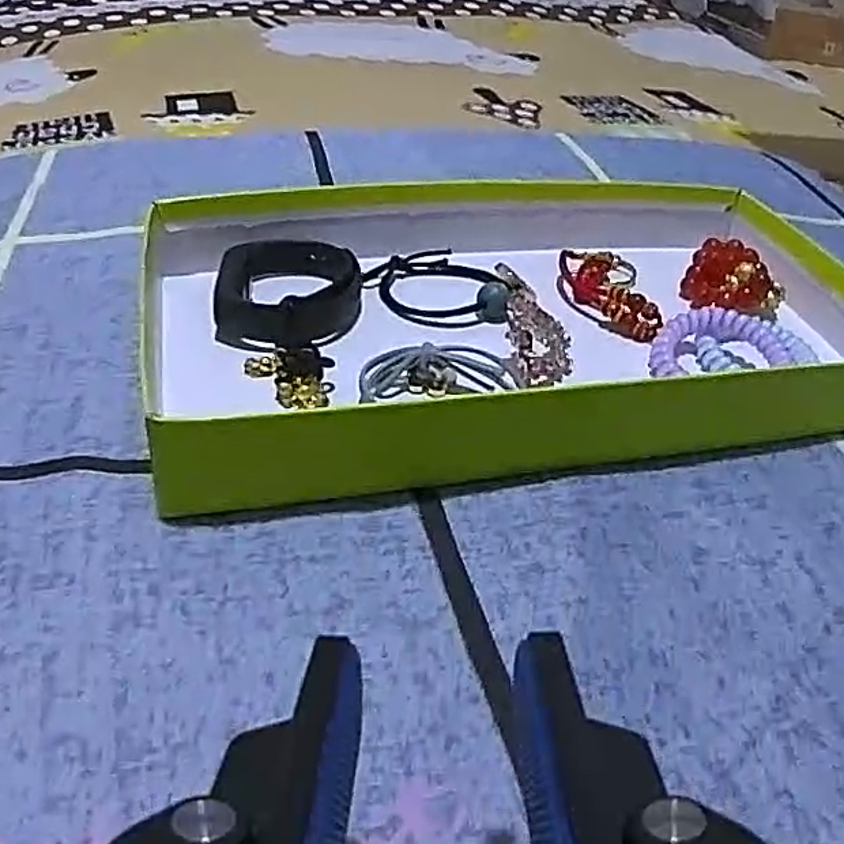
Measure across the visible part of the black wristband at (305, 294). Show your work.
Real size ≈ 5.2 cm
Endpoints: (213, 294), (361, 294)
Size in the image = 361 − 213 = 148 px
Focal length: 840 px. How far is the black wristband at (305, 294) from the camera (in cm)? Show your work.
Depth = focal length × real size ÷ size in the image = 840 × 5.2 ÷ 148 = 29.5 cm
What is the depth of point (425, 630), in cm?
20.1
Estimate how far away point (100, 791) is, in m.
0.157
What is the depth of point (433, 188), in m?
0.344
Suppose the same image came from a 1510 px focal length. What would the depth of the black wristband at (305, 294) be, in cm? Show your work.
Depth = focal length × real size ÷ size in the image = 1510 × 5.2 ÷ 148 = 53.1 cm
